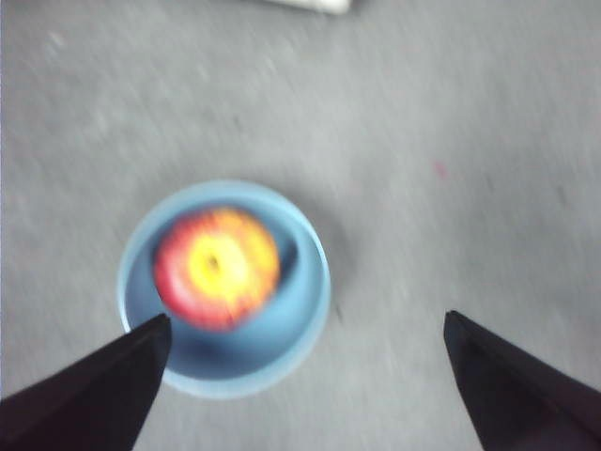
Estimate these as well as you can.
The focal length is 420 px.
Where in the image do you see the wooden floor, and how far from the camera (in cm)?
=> no wooden floor in view
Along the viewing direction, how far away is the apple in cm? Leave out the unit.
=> 23.6
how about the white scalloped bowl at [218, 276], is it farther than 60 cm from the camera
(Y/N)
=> not in frame
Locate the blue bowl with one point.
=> [283, 352]
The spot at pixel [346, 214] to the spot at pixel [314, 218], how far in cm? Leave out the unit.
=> 2.4
